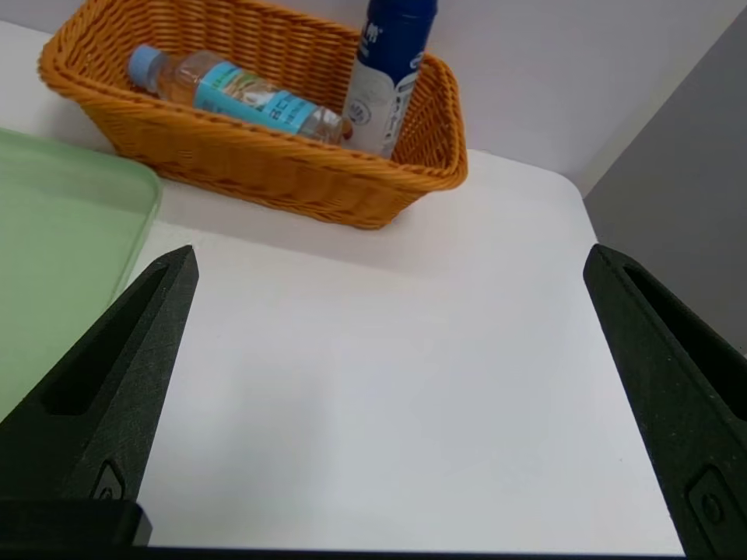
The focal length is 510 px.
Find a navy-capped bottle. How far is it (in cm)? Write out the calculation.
Position in the image: (391, 86)
Endpoints: (354, 63), (415, 80)
Span in pixels = √((415 - 354)² + (80 - 63)²) = 63 px
True span ≈ 4.6 cm
Depth = focal length × true span / span in pixels = 510 × 4.6 / 63 = 37.2 cm
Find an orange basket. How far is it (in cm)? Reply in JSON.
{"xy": [339, 185], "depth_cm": 36.5}
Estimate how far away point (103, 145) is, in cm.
40.1
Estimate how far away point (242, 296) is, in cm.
34.5
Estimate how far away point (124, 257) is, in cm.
33.7
